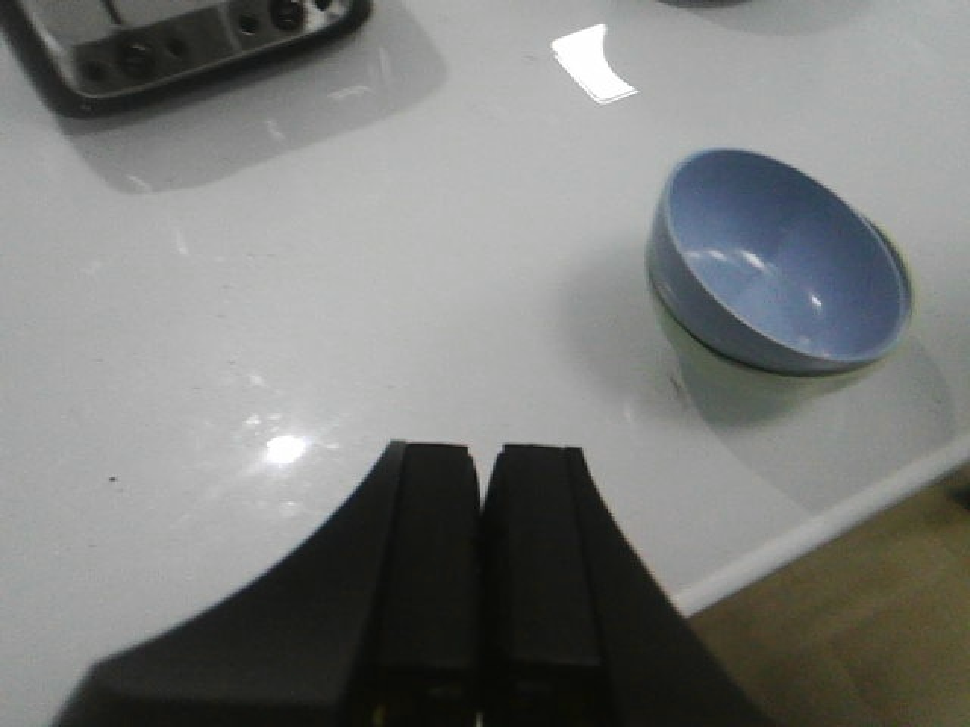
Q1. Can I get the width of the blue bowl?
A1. 13.0 cm

